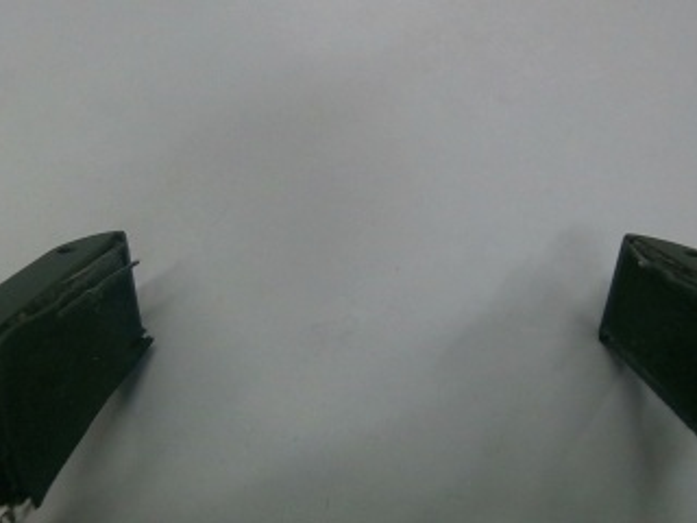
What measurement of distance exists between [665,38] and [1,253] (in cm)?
17.7

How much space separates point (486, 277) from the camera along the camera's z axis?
0.102 meters

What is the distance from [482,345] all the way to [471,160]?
0.045 m

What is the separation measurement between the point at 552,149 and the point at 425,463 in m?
0.079

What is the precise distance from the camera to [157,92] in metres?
0.119

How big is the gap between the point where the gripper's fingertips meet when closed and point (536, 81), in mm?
67

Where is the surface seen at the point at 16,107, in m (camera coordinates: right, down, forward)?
(-0.082, -0.038, 0.114)

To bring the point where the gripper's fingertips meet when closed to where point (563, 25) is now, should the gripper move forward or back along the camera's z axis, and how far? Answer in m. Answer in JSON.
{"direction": "forward", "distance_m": 0.021}

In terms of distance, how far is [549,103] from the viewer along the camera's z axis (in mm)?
122

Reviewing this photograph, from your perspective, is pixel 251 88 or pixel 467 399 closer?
pixel 467 399

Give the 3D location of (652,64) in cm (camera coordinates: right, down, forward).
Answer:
(8.2, -5.3, 12.9)

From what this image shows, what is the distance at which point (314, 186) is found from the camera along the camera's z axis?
109 millimetres

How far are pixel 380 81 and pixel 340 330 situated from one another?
66 mm

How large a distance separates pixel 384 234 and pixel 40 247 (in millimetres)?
75

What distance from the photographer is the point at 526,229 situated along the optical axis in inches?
4.21

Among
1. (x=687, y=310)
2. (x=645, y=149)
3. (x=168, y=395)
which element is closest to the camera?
(x=687, y=310)

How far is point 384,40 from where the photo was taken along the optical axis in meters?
0.128

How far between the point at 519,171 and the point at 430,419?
2.44 inches

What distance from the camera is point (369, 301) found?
0.100m

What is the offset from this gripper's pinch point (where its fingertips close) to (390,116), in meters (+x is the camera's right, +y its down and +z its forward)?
(0.003, -0.038, 0.006)

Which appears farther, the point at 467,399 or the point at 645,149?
the point at 645,149

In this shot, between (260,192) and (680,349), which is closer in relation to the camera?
(680,349)

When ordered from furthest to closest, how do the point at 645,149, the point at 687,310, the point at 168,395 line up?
the point at 645,149, the point at 168,395, the point at 687,310

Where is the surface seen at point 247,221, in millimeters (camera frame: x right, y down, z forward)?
(-22, -9, 104)

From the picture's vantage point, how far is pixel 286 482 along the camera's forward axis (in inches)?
3.31

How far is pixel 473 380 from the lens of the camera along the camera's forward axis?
9.3 centimetres

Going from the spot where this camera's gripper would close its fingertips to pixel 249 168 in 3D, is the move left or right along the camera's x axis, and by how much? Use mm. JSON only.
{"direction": "left", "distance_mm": 31}
